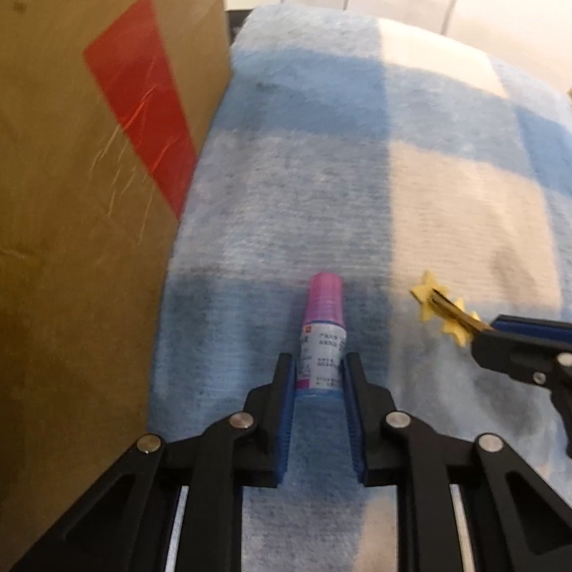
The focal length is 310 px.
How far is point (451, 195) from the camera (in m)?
0.171
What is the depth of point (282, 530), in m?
0.114
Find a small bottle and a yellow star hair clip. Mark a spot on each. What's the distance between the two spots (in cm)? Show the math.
Small bottle: pixel (324, 334), depth ≈ 11.5 cm
Yellow star hair clip: pixel (461, 325), depth ≈ 12.4 cm
Offset across the image ≈ 6.1 cm
Depth offset = 12.4 - 11.5 = 0.9 cm
Total distance = sqrt(offset across the image^2 + depth offset^2) = sqrt(6.1^2 + 0.9^2) = 6.2 cm
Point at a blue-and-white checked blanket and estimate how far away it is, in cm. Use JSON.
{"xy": [376, 152], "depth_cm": 17.3}
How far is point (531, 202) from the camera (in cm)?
18.0
